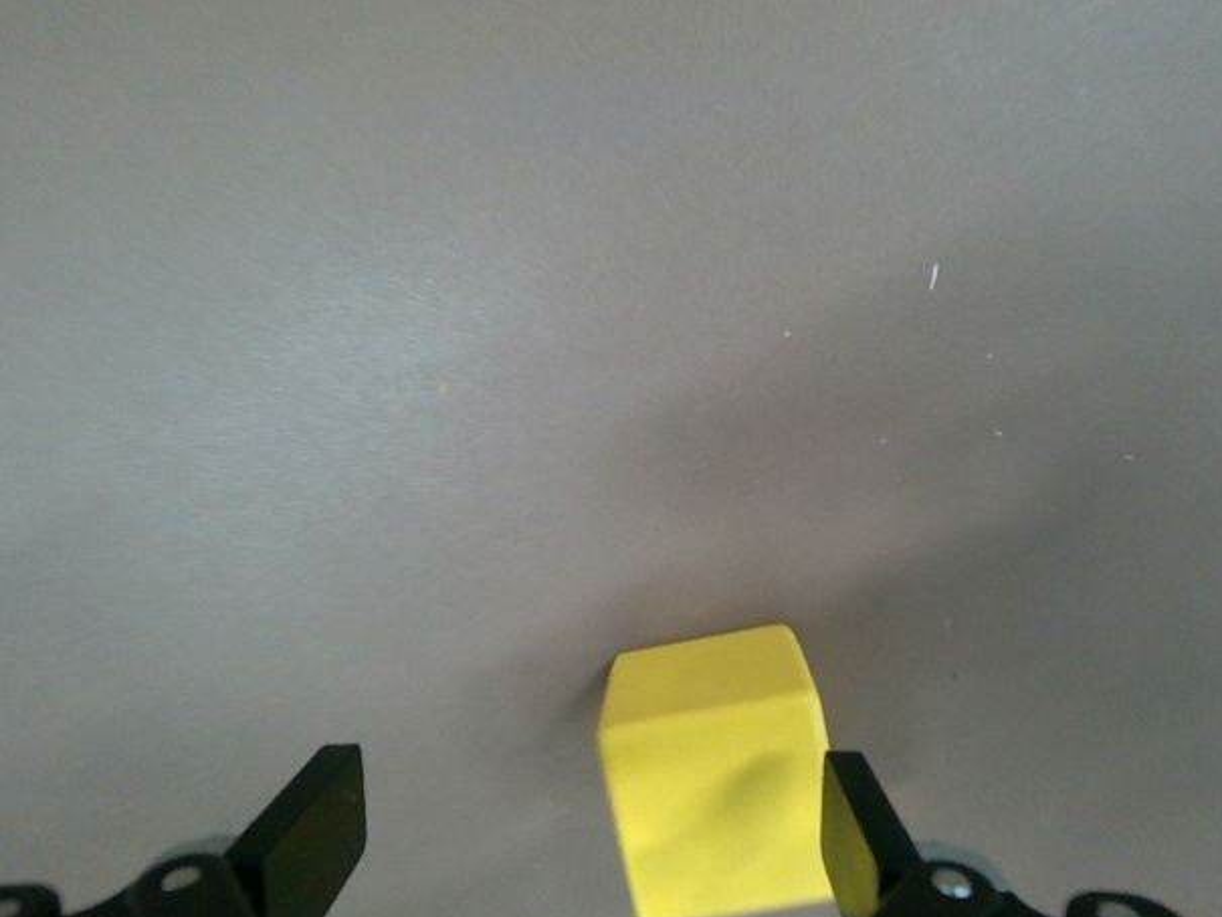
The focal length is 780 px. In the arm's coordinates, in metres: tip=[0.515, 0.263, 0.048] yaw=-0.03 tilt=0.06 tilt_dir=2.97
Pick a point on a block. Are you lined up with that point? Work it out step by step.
Block: at (711, 734)
Going straight down, the gripper lands at: (604, 753)
Gap right in the image: about 0.024 m
Gap up in the image: about 0.005 m
Image right, in the arm's axes = (cos(yaw), sin(yaw)) = (cos(-0.03), sin(-0.03)) = (1.000, -0.030)
Image up, in the arm's axes = (-sin(yaw), cos(yaw)) = (0.030, 1.000)
Move = gap right * image right + gap up * image up = 0.024 * (1.000, -0.030) + 0.005 * (0.030, 1.000) = (0.024, 0.004) m
Goal = tip + move = (0.515, 0.263) + (0.024, 0.004) = (0.539, 0.267) m
Length of the move = sqrt(0.024^2 + 0.004^2) = 0.024 m
Lined up (within 0.02 m)? 0.024 >= 0.02, so no
